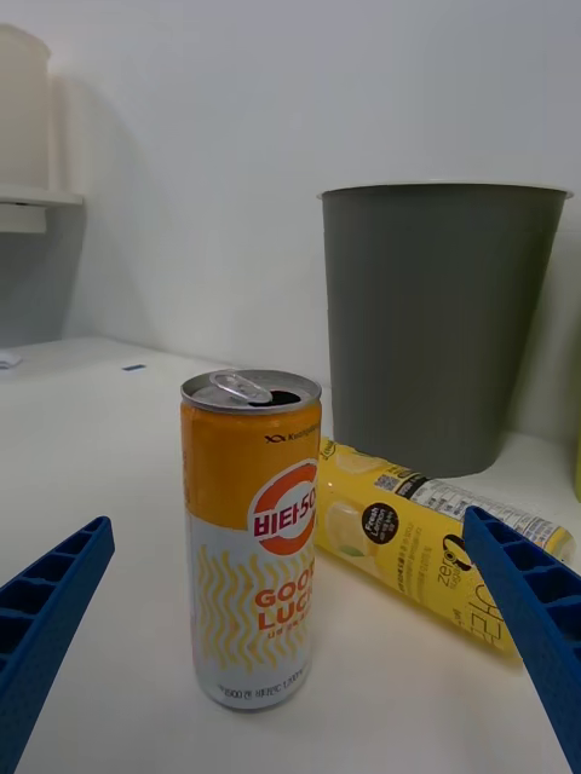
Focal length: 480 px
(1) Please work out how wide the orange can at (248, 457) is. Report lengths in inches. Leave out the unit.
Solution: 1.9
(2) Do you know how wide the gray bin at (430, 316) is (inches)? Leave out the unit.
Solution: 6.4
(3) How far does the orange can at (248, 457) extend at its longest (inches)? Leave out the unit.
Solution: 5.4
(4) Distance of the gray bin at (430, 316) from the lens (inches)? Leave out the unit.
Solution: 13.8
(5) How much does the gray bin at (430, 316) measure along its longest side (inches)? Leave out the unit.
Solution: 9.0
